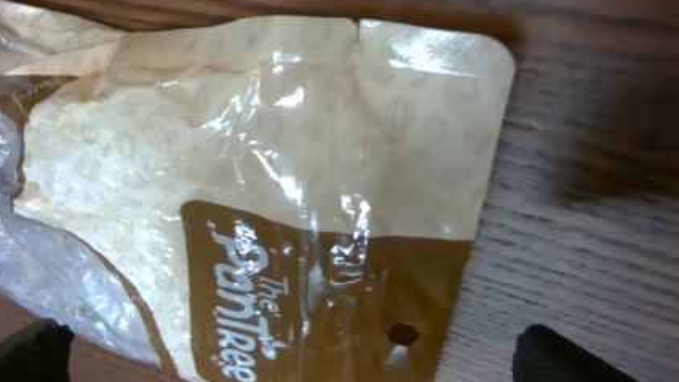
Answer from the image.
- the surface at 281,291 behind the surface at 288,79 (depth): 2.3 centimeters
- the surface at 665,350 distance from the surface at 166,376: 18.2 centimeters
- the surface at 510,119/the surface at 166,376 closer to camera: the surface at 510,119
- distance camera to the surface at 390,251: 11.7 centimeters
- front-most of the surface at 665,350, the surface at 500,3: the surface at 500,3
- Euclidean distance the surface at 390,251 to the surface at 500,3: 5.6 centimeters
